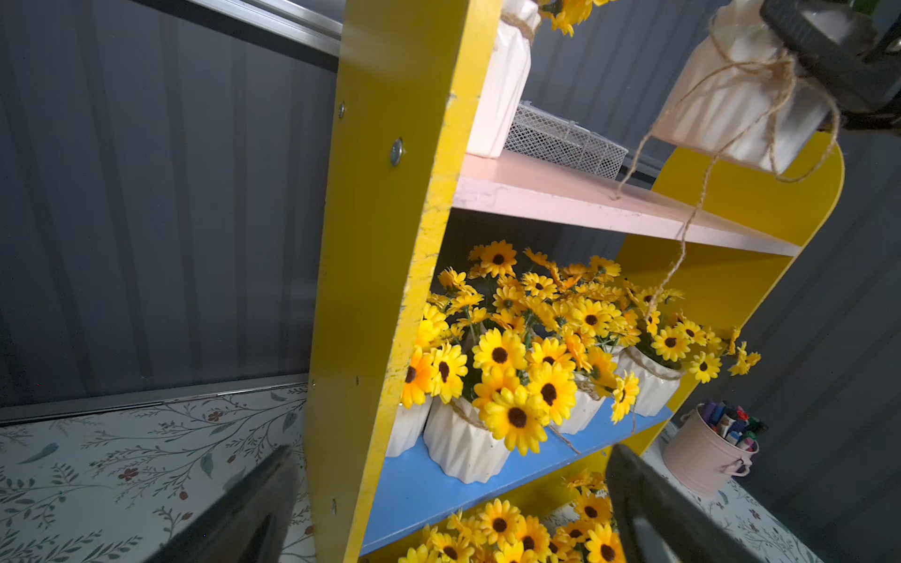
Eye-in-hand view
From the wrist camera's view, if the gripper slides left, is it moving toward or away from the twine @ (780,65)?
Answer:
away from
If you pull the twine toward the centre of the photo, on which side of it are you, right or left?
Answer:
left
